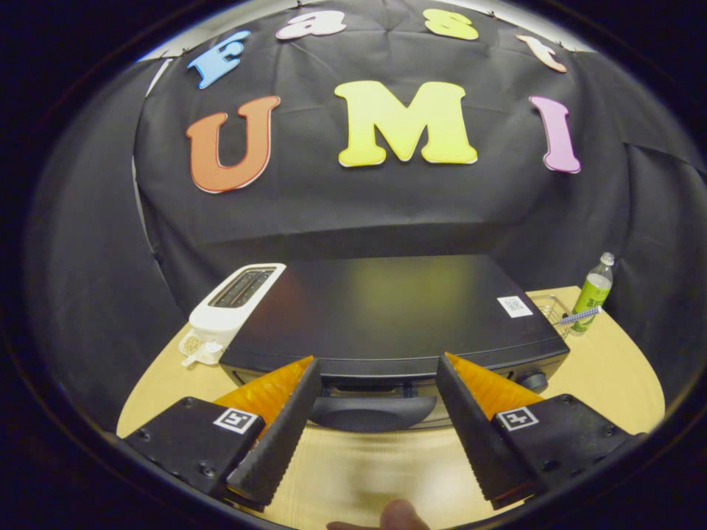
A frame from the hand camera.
distance the black toaster oven at (387, 309) to the small white-lidded container at (196, 346) (mm):
478
distance the white slot toaster at (235, 302) to the spot at (410, 233) (mm):
436
distance the spot at (577, 264) to the spot at (481, 207) (mm):
480
distance the spot at (501, 315) to the spot at (213, 336) (mm):
371
distance the spot at (412, 342) to the spot at (550, 333) (mm):
139
